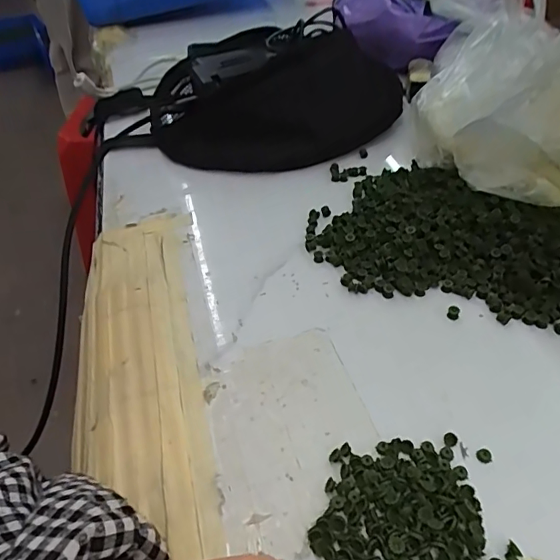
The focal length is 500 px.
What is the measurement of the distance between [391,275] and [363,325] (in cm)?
4.4

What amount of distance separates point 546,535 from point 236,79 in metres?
0.40

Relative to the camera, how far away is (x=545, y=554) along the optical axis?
223 millimetres

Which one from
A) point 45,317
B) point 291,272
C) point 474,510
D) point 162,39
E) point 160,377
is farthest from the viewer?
point 45,317

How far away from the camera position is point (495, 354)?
1.002 ft

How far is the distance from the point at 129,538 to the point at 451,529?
141 mm

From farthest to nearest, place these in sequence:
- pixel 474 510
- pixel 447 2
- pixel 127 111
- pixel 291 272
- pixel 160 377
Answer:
pixel 127 111
pixel 447 2
pixel 291 272
pixel 160 377
pixel 474 510

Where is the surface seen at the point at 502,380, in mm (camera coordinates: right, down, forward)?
(130, 59, 292)

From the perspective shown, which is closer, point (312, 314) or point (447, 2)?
point (312, 314)

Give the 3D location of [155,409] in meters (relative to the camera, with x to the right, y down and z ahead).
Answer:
(-0.070, 0.072, 0.279)

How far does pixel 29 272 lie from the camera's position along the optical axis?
1.55m

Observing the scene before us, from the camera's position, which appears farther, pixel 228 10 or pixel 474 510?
pixel 228 10

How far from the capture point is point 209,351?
317mm

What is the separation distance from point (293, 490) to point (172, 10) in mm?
750

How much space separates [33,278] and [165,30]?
3.436 ft

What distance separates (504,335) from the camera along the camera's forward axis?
0.32 meters

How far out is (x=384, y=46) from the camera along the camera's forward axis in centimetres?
57.7

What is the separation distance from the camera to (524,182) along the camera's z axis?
0.38 meters

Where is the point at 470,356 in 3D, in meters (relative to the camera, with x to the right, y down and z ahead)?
(0.117, 0.047, 0.306)

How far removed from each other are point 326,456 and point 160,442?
0.290 ft

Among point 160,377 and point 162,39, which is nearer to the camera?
point 160,377

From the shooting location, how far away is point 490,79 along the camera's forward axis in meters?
0.40

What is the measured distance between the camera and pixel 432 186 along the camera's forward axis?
416 millimetres
